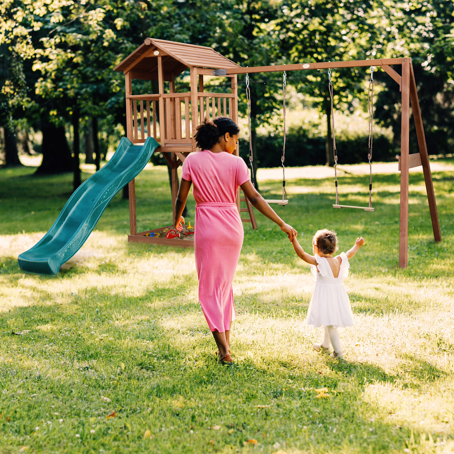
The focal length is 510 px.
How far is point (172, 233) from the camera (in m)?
9.344
